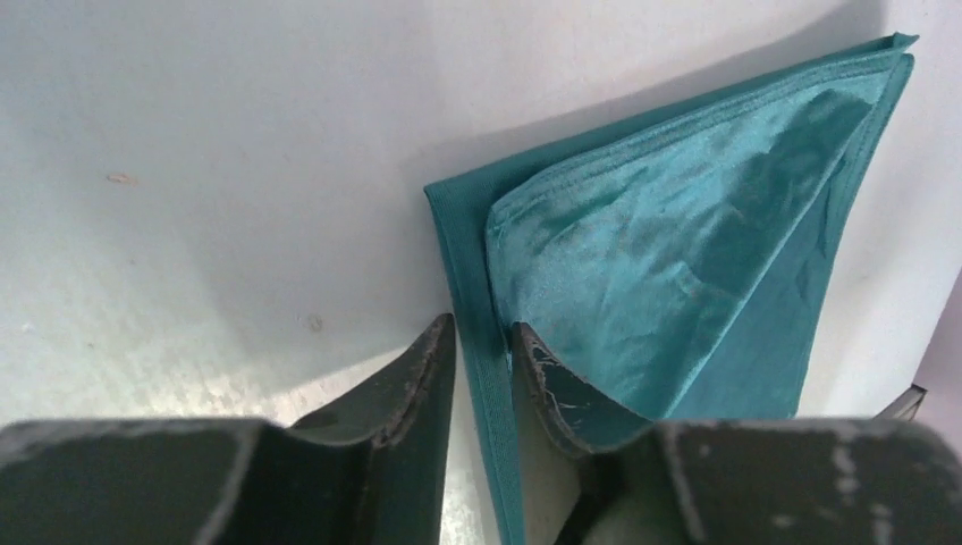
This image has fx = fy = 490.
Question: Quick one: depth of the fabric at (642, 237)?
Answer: 0.183 meters

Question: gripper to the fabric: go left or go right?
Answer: Right

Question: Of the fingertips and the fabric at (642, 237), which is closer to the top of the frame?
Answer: The fabric at (642, 237)

